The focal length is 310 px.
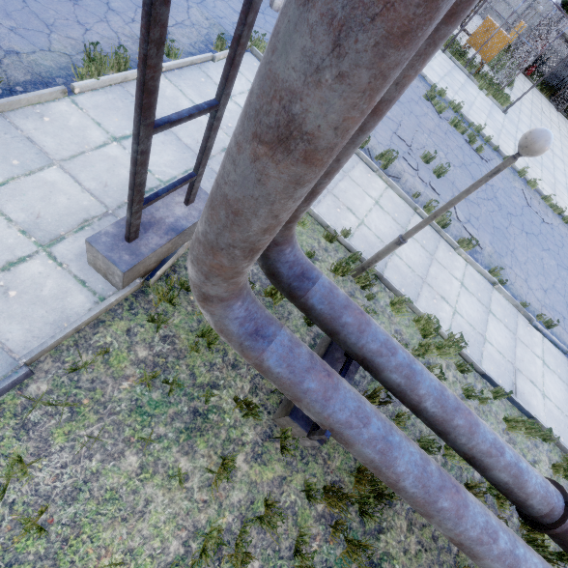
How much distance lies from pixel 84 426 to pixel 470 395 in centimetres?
641

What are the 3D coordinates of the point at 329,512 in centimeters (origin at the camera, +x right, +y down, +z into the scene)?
(59, 297, 398)

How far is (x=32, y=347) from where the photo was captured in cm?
334

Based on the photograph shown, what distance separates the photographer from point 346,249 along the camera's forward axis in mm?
6394

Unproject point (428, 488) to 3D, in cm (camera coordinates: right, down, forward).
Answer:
(157, 223, 334)

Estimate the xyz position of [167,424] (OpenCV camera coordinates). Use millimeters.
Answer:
(-1364, 1648, 3594)

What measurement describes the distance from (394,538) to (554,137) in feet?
90.7

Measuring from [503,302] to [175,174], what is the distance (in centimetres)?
873

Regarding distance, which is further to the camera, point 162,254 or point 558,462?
point 558,462

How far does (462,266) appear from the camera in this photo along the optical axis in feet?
27.0

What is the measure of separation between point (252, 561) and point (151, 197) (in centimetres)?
393

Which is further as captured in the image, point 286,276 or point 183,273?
point 183,273

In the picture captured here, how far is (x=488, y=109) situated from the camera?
1652cm

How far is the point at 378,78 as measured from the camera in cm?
130

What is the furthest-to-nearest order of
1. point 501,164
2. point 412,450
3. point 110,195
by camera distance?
point 110,195 > point 501,164 > point 412,450

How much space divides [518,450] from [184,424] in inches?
257

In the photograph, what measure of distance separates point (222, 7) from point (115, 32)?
12.5 ft

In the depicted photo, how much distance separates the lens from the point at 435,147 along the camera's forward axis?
1094 centimetres

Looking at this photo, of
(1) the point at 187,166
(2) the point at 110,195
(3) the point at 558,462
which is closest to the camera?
(2) the point at 110,195

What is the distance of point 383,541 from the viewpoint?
13.5 feet

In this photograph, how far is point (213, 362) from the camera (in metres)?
4.15

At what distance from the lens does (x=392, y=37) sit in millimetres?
1154

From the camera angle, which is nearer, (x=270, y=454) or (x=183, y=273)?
(x=270, y=454)
